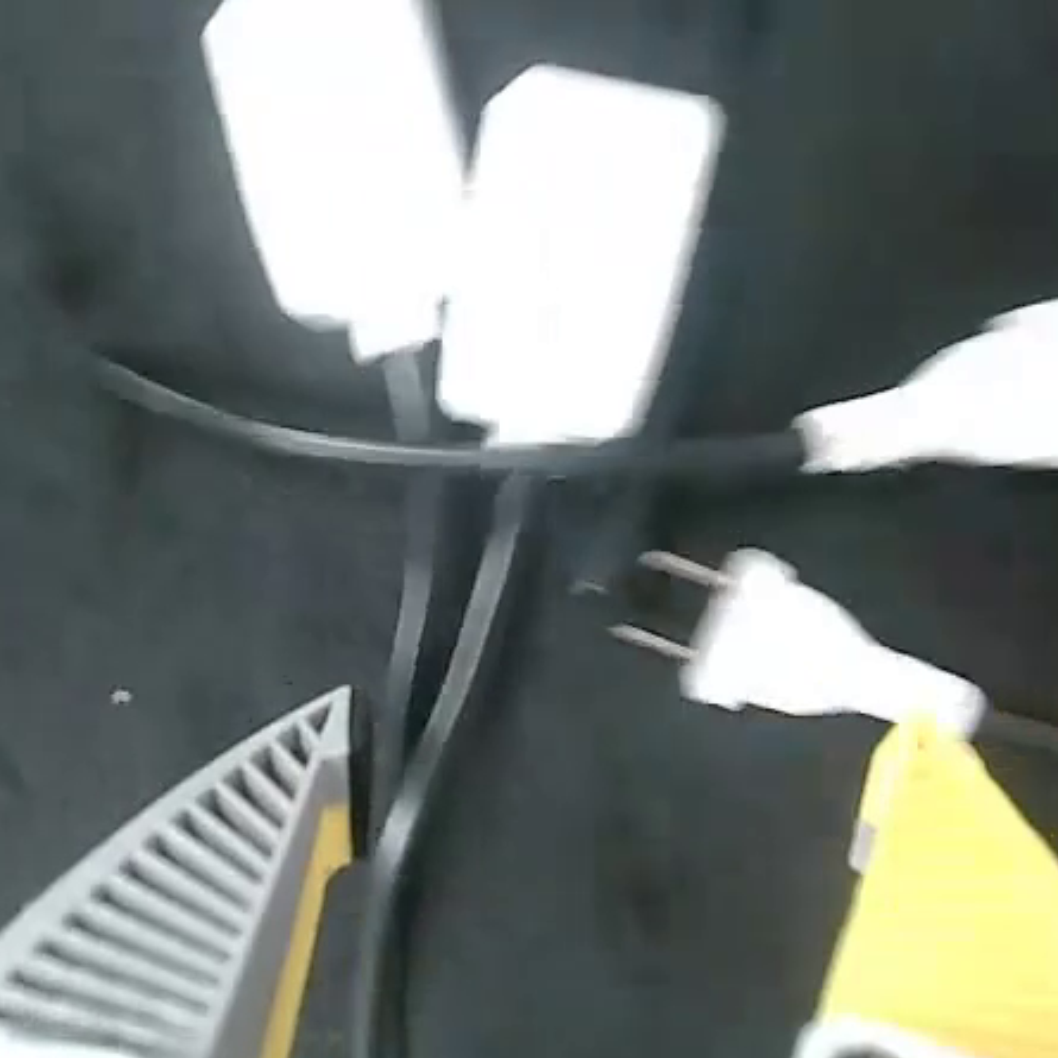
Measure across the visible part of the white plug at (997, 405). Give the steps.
True size ≈ 2.3 cm
Endpoints: (996, 318), (999, 465)
Size in the image = √((999 - 996)² + (465 - 318)²) = 147 px
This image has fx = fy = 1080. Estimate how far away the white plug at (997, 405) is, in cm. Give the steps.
Distance from the camera = focal length · true size / size in the image = 1080 · 2.3 / 147 = 16.9 cm
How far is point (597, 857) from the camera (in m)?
0.184
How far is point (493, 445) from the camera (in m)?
0.163
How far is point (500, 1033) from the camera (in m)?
0.191
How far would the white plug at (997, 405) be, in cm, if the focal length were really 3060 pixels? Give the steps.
Distance from the camera = focal length · true size / size in the image = 3060 · 2.3 / 147 = 47.9 cm
